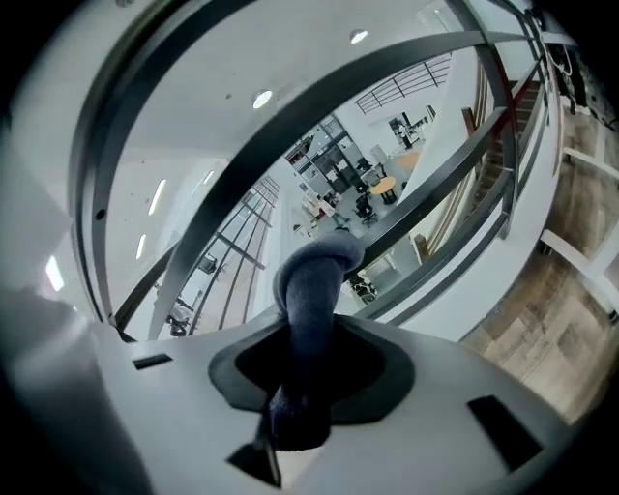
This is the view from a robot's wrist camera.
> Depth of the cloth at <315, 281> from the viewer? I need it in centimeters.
11.5 cm.
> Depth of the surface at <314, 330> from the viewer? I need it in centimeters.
10.6 cm.
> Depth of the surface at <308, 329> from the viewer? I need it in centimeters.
10.7 cm.
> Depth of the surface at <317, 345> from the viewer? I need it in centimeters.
10.3 cm.
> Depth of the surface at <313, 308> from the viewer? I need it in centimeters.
11.0 cm.
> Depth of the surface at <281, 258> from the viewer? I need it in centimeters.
190.1 cm.
